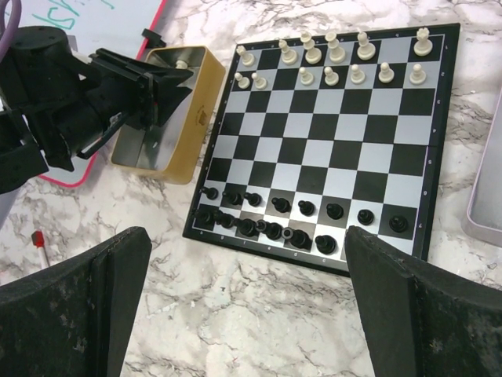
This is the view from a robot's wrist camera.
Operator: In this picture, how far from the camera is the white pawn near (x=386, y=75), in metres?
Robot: Close to 0.368 m.
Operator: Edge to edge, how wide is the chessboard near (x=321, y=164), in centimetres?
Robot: Maybe 27.8 cm.
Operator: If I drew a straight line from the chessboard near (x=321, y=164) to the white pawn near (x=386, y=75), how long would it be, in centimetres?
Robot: Best guess: 11.9 cm.
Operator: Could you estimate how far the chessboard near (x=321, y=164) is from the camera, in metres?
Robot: Depth: 0.380 m.
